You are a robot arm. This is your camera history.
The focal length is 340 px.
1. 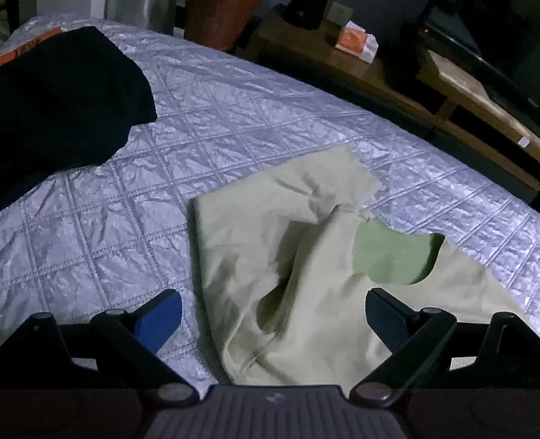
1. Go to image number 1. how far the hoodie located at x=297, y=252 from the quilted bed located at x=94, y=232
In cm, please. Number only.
18.7
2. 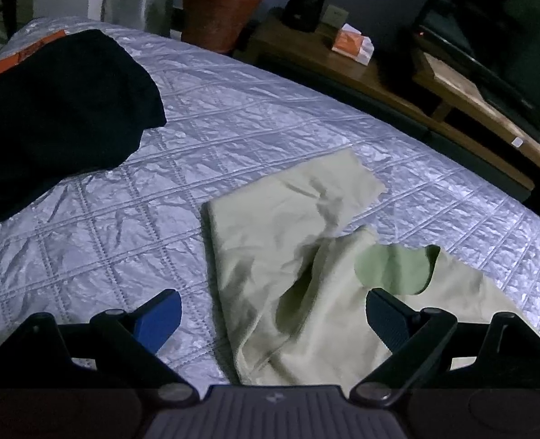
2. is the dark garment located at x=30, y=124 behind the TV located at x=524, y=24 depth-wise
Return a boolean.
False
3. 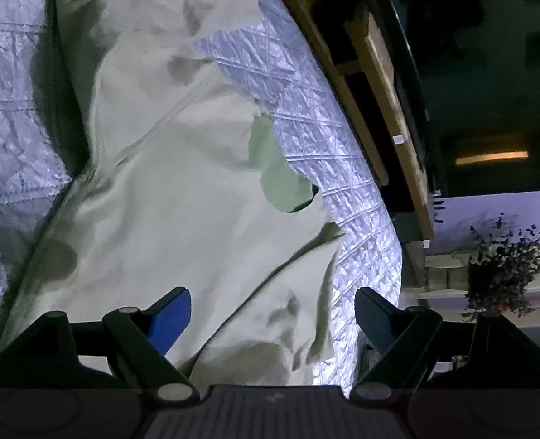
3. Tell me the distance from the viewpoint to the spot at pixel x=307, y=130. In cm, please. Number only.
42.7
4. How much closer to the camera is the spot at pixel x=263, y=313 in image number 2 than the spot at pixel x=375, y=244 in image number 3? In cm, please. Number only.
37.6
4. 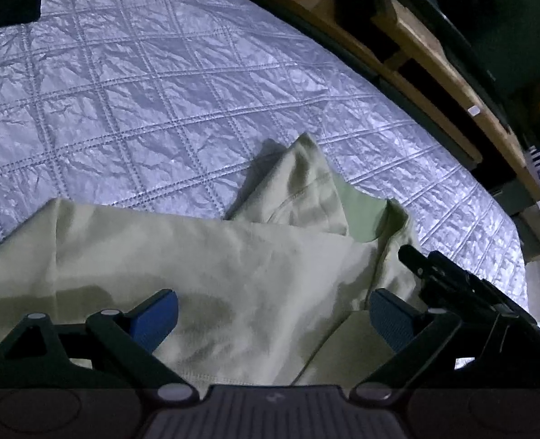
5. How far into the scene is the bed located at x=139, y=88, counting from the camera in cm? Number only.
24.5
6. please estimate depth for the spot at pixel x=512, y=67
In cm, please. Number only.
90.4
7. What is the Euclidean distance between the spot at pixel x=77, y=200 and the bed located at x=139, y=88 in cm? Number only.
11.0
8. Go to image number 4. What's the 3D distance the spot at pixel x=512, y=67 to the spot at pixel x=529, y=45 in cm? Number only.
12.1
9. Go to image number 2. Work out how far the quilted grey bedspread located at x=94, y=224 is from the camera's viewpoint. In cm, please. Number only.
27.9
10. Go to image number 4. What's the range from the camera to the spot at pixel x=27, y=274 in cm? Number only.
15.6
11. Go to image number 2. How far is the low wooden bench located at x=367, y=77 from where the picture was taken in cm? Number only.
96.7
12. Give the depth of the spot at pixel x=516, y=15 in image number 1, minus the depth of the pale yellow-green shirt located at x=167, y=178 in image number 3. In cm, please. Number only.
47.9
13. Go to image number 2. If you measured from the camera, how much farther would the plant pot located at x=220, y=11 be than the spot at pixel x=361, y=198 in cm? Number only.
40.4
